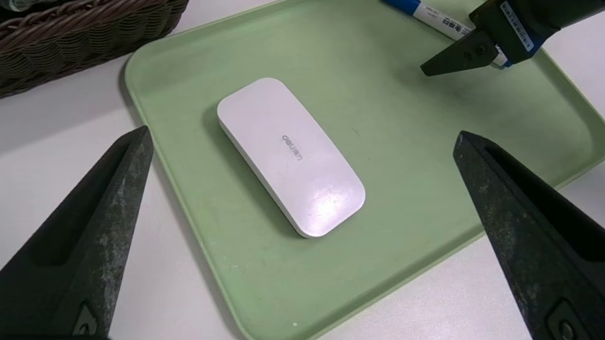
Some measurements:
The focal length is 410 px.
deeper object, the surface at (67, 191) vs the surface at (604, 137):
surface at (604, 137)
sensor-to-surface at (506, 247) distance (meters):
0.101
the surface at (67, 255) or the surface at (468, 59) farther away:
surface at (468, 59)
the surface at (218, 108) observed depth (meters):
0.310
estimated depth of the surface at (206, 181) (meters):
0.314
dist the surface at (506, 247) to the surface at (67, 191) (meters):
0.296
